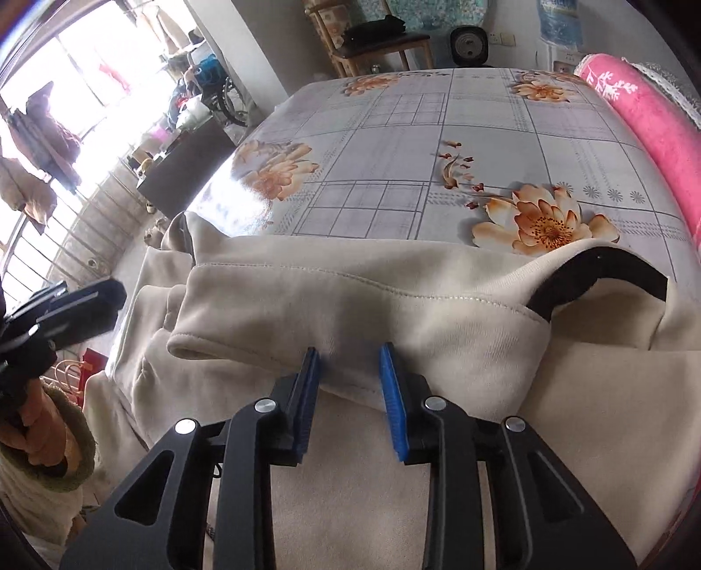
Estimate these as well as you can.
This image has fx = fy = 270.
the bed near column 438, row 145 distance from lens	21.3 centimeters
line length the coat near column 351, row 303 to the bed near column 438, row 145	18.4 centimeters
depth order the coat near column 351, row 303 vs pixel column 211, row 151 - farther	pixel column 211, row 151
pixel column 356, row 185 range from camera	21.9 centimeters
camera-to-pixel column 373, row 404 distance	11.5 centimeters
camera-to-pixel column 290, row 247 distance	17.5 centimeters
